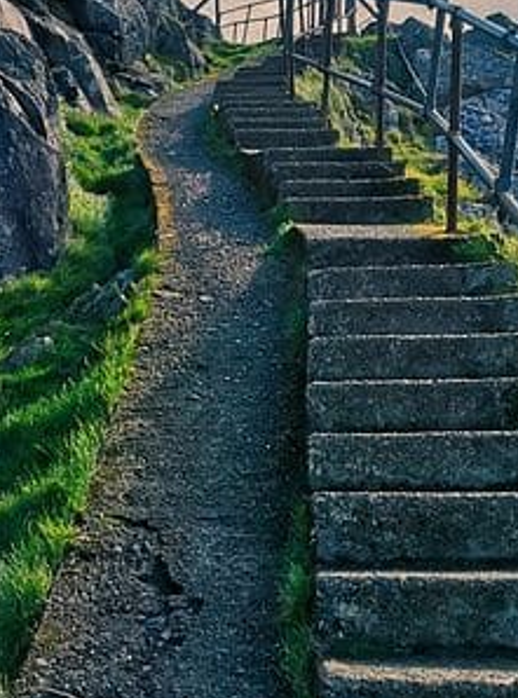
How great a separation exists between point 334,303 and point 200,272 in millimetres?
2310

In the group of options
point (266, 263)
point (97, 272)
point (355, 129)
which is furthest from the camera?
point (355, 129)

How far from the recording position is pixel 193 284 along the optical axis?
717 centimetres

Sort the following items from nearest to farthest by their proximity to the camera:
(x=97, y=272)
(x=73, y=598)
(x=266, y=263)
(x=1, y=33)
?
(x=73, y=598)
(x=266, y=263)
(x=97, y=272)
(x=1, y=33)

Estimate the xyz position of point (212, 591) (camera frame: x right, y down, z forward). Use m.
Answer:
(-0.17, 0.89, 4.04)

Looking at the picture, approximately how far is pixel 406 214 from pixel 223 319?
5.26 ft

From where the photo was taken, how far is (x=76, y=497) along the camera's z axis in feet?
15.2

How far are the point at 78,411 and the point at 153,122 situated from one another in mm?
11529

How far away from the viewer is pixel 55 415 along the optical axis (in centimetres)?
587

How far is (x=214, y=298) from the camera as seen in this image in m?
6.82

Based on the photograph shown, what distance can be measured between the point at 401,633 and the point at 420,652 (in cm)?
8

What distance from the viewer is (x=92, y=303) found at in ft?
26.0

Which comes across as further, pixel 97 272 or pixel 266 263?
pixel 97 272

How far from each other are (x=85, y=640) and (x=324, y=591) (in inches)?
37.2

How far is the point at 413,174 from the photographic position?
26.7 feet

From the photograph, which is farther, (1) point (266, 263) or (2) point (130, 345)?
(1) point (266, 263)

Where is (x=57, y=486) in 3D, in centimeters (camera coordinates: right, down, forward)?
(-89, 60, 484)

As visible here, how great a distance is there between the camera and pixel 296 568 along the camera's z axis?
153 inches

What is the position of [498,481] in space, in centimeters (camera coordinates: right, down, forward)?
(89, 49, 404)

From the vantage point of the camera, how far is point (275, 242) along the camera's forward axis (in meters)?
7.59

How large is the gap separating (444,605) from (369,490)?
715mm

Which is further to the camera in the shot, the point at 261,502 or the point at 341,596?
the point at 261,502

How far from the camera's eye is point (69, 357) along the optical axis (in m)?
7.14
